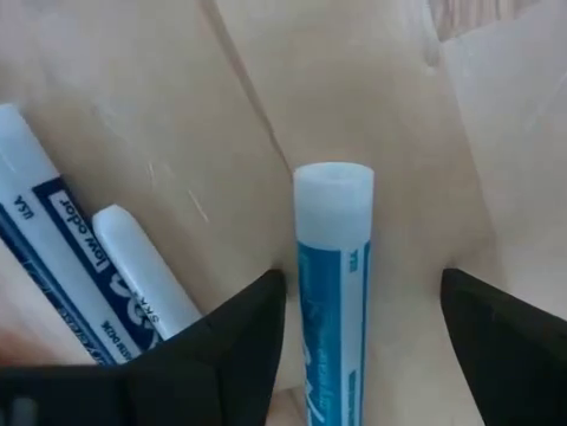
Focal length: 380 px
[request] Tell me which way, left or right, the TCP should go for the white marker @ (169,308).
[reply] Left, I think.
[request] My fingers need to get to the blue marker @ (332,184). Left or right, up or down, forward or back, by how much each (millimetres)?
[reply] Move 9 mm left, 35 mm up and 23 mm back.
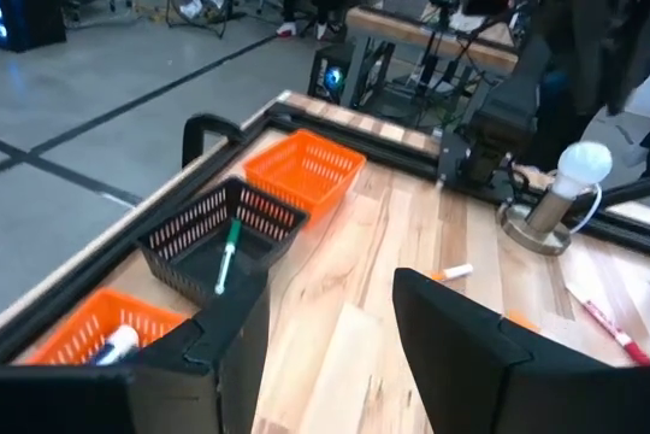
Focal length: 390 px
[request] Tell me which way, left or right, the TCP should go for the green marker @ (231,241).
[reply] Left, I think.
